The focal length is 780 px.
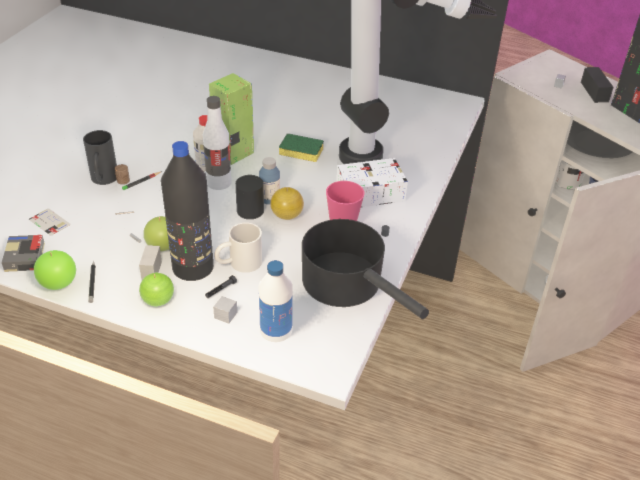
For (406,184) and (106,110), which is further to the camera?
(106,110)

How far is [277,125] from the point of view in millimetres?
2083

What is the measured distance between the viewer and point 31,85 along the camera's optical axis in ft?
7.214

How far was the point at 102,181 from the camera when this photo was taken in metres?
1.859

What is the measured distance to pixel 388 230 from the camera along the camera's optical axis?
1745 mm

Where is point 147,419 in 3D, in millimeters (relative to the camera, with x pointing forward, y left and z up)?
(1037, 229, -238)

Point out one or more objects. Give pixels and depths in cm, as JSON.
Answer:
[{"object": "cup", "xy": [344, 195], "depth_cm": 177.6}, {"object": "box", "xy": [22, 252], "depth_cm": 164.0}]

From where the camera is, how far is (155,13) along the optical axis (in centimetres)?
246.9

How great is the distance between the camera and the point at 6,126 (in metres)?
2.041

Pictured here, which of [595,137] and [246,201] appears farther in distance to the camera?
[595,137]

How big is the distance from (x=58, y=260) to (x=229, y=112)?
541 millimetres

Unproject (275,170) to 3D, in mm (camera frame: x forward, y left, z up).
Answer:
(1782, 102, 159)

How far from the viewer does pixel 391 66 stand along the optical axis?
7.447ft

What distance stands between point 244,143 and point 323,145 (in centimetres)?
20.5

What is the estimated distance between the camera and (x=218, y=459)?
1.032 meters

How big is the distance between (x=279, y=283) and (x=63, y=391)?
46.6 cm

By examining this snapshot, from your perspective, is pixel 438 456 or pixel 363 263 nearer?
pixel 363 263

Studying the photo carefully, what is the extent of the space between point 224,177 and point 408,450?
0.938 metres
